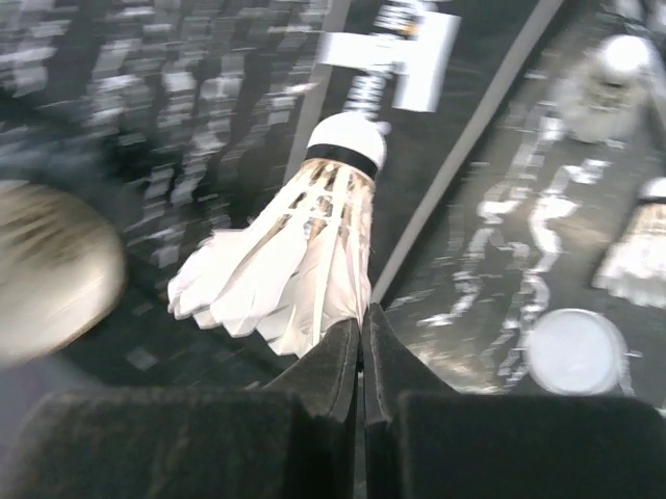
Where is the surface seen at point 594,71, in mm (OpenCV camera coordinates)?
(174, -119, 286)

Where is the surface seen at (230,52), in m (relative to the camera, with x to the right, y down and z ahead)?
(-0.102, -0.197, 0.458)

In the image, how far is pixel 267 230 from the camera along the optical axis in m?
0.131

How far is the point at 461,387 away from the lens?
0.354m

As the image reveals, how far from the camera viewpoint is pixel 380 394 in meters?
0.075

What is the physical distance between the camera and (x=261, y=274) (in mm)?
124

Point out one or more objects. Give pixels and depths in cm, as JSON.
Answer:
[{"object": "white shuttlecock", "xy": [284, 260], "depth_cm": 12.5}, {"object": "round lid", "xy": [575, 351], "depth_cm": 32.1}]

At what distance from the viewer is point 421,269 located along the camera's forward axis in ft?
1.219

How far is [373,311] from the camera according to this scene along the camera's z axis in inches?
5.23

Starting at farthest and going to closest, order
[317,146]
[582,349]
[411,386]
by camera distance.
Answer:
[582,349], [317,146], [411,386]

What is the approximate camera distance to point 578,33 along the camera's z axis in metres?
0.333

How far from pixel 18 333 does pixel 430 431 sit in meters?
0.183

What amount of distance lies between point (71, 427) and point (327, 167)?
119mm

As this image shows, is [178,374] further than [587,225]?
Yes

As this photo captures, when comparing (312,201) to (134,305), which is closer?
(312,201)

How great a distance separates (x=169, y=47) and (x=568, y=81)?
39.6 cm

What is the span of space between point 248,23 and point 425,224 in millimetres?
274

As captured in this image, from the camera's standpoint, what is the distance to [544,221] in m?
0.336
